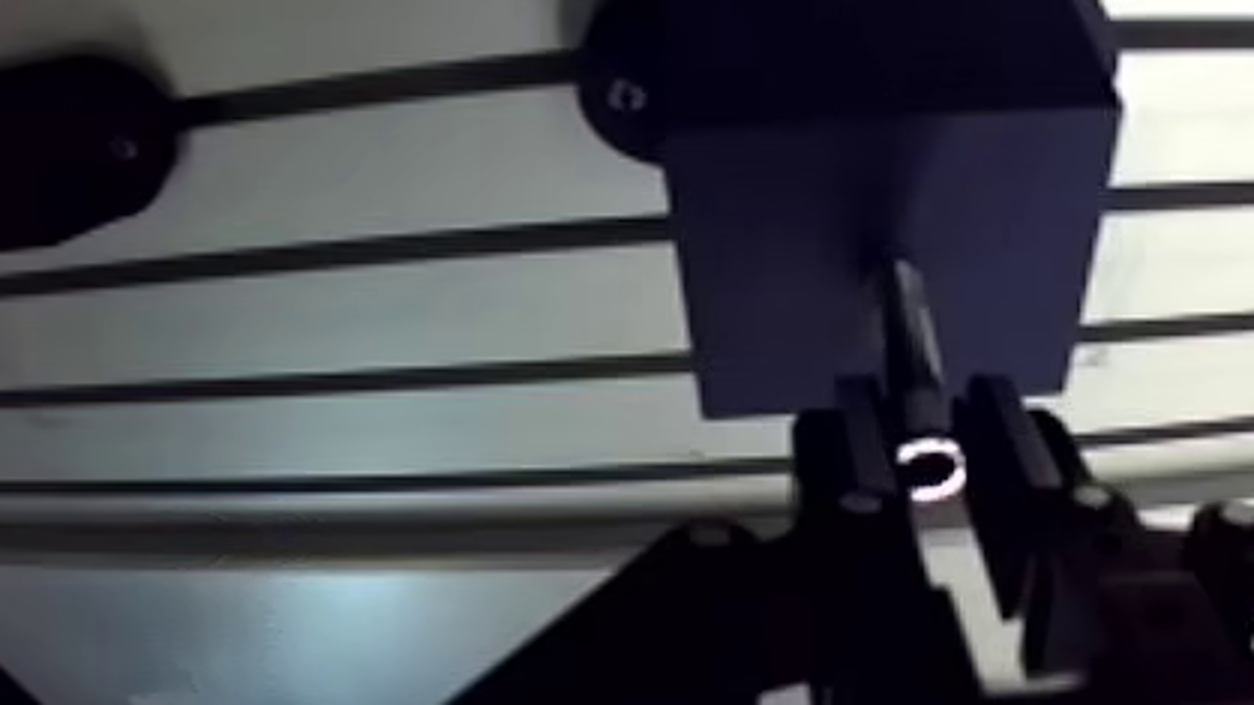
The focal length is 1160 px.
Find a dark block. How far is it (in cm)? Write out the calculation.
Position in the image: (892, 106)
Endpoints: (665, 166), (1114, 138)
Apparent span = √((1114 − 665)² + (166 − 138)²) = 450 px
True span ≈ 7.4 cm
Distance from the camera = focal length × true span / apparent span = 1160 × 7.4 / 450 = 19.1 cm
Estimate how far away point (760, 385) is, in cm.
21.9
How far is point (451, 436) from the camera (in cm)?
34.7
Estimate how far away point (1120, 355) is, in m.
0.324
